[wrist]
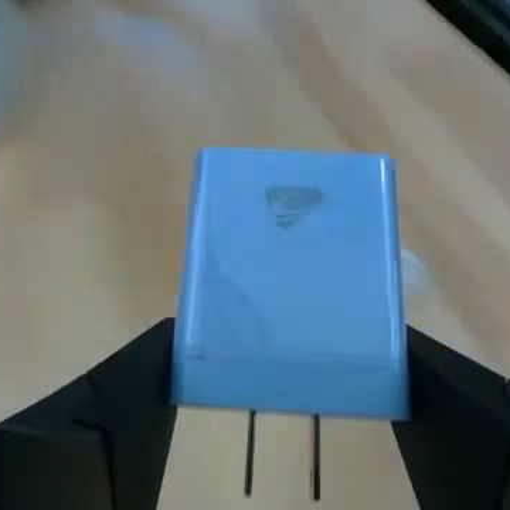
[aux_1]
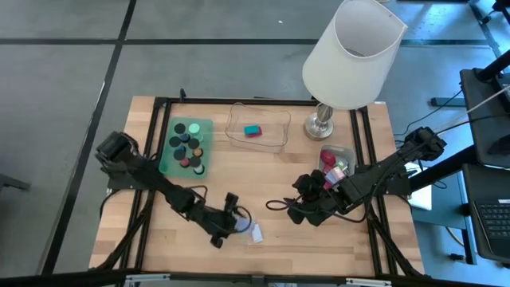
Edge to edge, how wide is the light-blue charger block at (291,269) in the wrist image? 0.042 m
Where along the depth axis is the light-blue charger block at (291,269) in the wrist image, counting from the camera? 0.088 m
